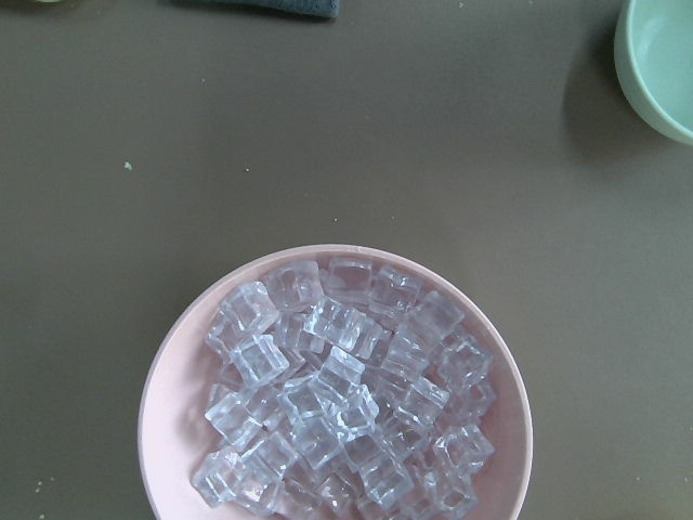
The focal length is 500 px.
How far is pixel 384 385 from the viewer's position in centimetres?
29.1

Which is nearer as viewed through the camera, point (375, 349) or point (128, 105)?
point (375, 349)

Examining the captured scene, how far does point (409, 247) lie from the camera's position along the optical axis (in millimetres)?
345

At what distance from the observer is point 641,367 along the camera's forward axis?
34.1 centimetres

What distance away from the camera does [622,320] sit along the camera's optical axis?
1.115 feet

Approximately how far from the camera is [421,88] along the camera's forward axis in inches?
13.34

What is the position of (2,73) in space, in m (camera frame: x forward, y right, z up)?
(0.351, -0.244, 0.131)

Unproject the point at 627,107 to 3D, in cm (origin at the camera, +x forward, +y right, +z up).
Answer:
(33.3, 18.6, 10.0)

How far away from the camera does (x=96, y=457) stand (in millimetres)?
361

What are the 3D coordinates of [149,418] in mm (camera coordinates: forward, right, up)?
(261, -103, -84)

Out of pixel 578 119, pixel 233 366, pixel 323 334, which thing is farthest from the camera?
pixel 578 119

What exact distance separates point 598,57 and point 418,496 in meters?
0.304

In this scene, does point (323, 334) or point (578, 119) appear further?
point (578, 119)

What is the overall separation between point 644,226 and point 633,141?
5.8cm

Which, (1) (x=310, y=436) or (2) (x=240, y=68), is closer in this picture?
(1) (x=310, y=436)

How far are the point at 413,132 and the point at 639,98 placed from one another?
0.442 ft

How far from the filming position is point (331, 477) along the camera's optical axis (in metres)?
0.304

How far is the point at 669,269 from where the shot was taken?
33.7cm

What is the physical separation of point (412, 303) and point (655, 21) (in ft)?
0.788

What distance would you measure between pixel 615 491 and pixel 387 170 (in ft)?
0.893

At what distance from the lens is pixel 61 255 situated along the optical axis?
356 mm

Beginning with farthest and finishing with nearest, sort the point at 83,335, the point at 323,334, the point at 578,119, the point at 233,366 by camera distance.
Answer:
the point at 83,335 → the point at 578,119 → the point at 233,366 → the point at 323,334

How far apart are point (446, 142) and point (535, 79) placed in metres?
0.072
